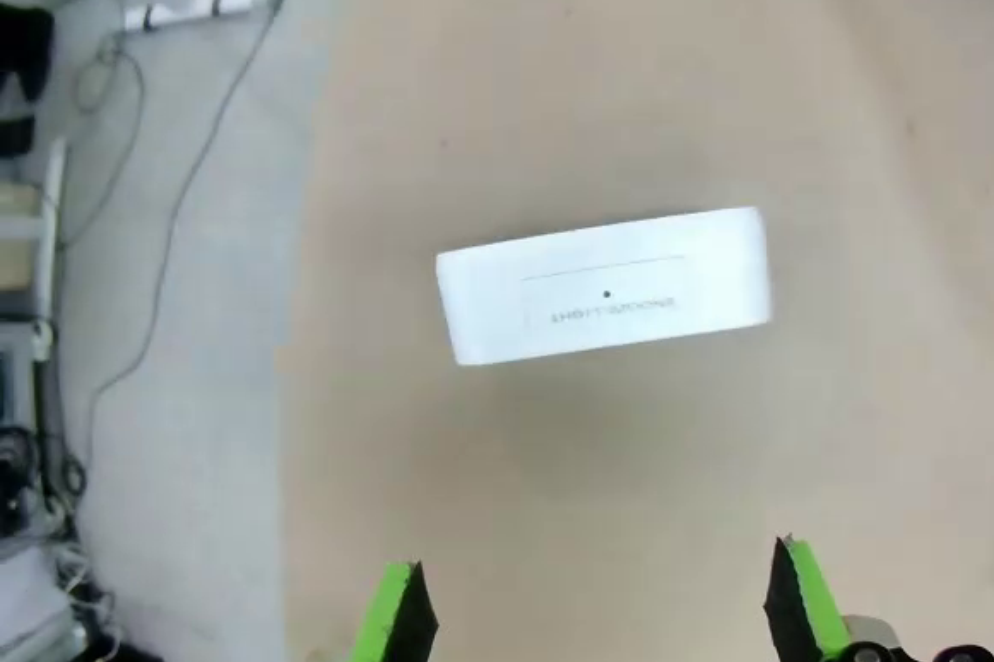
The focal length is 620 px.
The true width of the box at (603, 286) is 4.7 centimetres.
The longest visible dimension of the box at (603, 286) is 13.4 centimetres.
